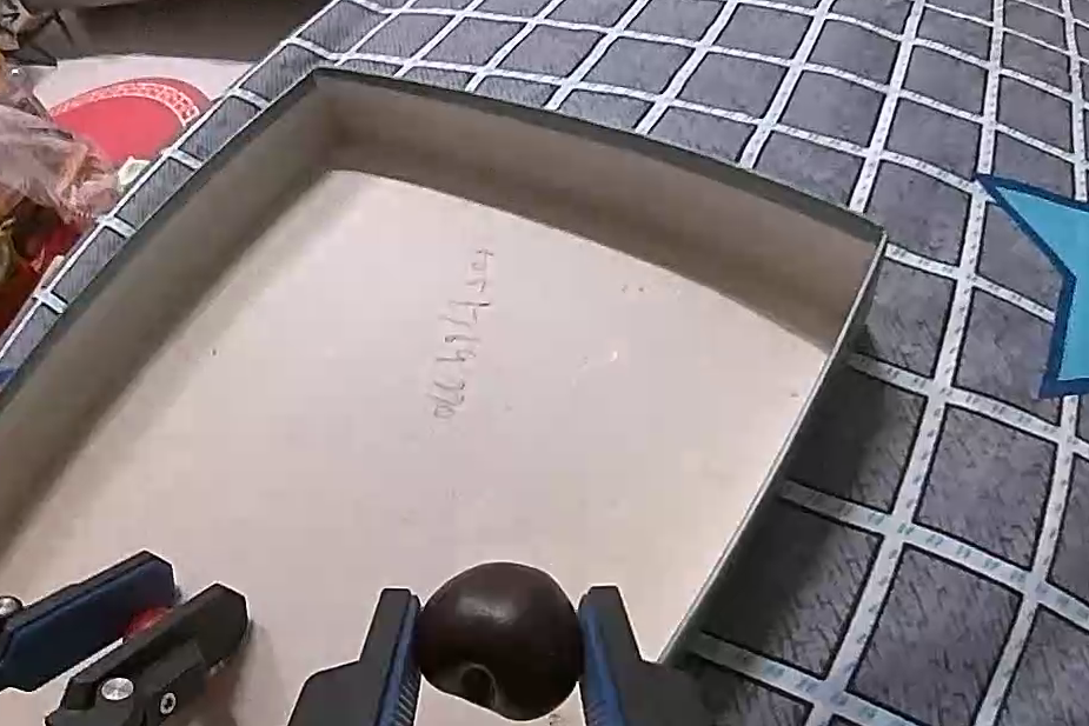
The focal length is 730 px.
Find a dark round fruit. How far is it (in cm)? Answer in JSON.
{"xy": [496, 638], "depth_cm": 10.6}
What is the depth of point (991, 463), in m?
0.150
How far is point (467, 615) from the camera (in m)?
0.108
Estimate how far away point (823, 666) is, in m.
0.140
